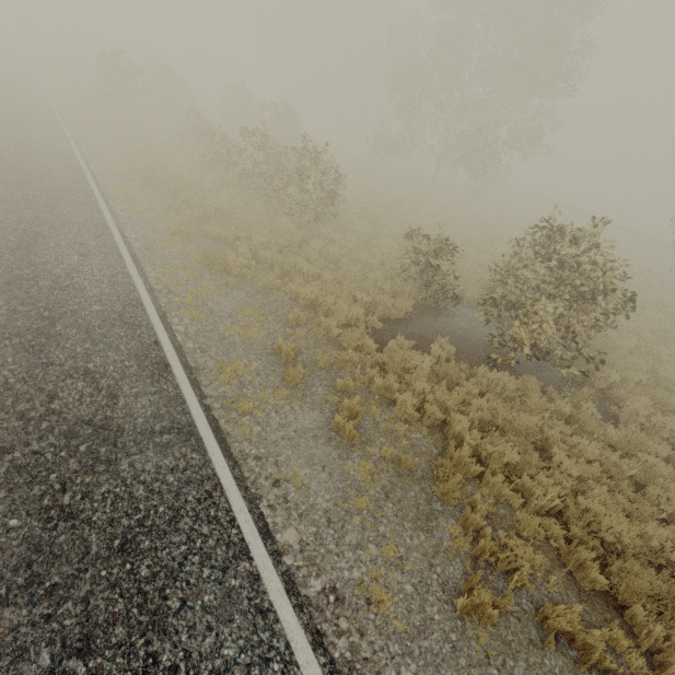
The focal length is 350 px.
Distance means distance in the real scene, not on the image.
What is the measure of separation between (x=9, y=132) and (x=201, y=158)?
7351mm

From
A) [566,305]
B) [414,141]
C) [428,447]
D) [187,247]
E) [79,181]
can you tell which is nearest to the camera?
[428,447]

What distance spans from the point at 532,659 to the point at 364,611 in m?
2.00

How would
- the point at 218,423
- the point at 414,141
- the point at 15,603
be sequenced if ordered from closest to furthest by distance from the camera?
1. the point at 15,603
2. the point at 218,423
3. the point at 414,141

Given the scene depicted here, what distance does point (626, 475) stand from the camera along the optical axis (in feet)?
22.3

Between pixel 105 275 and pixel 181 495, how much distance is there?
580 cm

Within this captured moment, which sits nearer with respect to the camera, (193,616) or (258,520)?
(193,616)

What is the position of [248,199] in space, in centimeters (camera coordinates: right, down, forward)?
(-389, -604, 1533)

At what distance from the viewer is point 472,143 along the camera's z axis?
1004 inches

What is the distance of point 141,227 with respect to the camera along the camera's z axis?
420 inches

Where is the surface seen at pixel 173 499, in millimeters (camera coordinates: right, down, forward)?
(-2007, 1978, 4264)

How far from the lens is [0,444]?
423cm

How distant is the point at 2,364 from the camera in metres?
5.16

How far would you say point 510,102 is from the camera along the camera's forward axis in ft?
78.6

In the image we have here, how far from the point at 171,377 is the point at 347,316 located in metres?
4.37

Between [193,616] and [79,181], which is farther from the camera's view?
[79,181]

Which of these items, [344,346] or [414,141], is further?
[414,141]

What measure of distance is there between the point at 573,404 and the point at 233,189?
14575 millimetres

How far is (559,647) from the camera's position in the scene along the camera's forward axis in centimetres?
416

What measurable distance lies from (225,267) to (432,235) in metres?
11.5

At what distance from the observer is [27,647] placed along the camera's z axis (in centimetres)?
295
